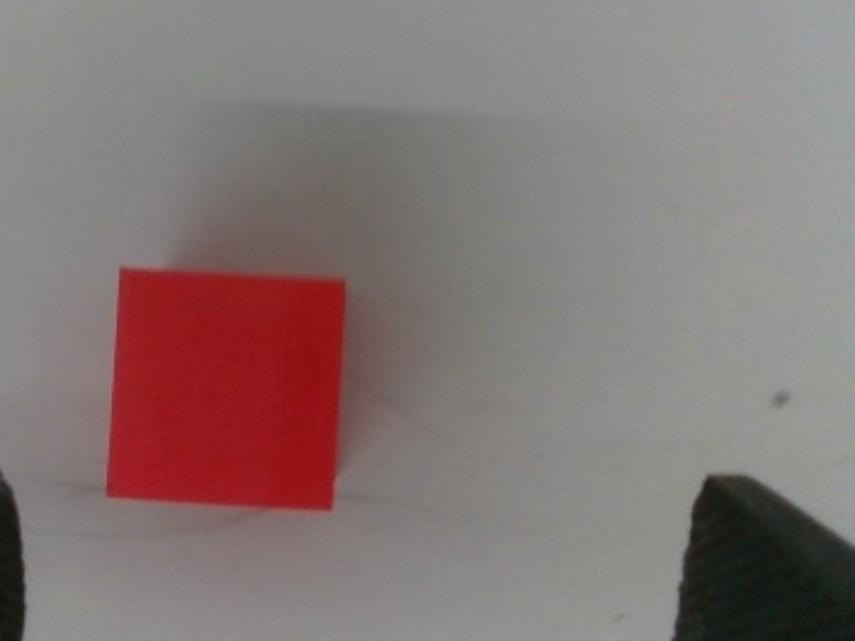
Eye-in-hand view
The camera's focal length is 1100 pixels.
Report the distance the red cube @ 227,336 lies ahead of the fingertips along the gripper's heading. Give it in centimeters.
The red cube @ 227,336: 8.0 centimeters.
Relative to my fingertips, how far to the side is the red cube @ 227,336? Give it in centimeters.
Close to 1.8 centimeters left.
